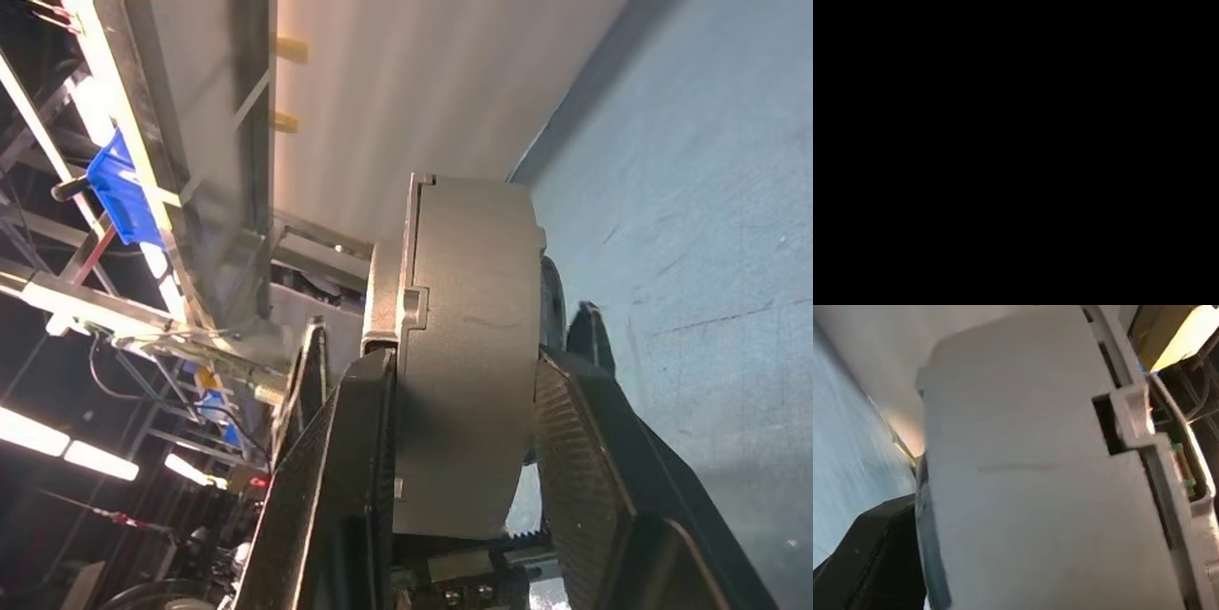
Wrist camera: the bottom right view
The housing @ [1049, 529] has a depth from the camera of 2.5 inches.
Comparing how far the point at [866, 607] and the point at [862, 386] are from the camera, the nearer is the point at [866, 607].
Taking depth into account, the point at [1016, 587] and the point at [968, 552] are 0.3 inches apart.
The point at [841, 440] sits 24.2 inches from the camera.
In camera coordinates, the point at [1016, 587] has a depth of 2.5 inches.
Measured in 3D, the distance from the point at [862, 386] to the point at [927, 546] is 33.1 inches.
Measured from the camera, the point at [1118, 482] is 2.5 inches away.
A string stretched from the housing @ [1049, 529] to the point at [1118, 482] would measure 0.5 inches.
